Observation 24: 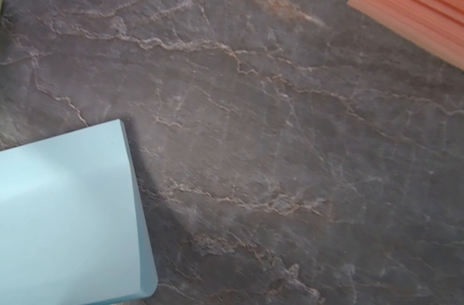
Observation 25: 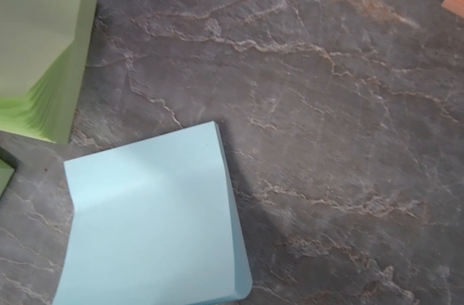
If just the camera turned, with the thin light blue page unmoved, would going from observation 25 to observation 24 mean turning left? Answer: No
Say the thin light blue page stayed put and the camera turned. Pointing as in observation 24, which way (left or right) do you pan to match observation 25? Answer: Left
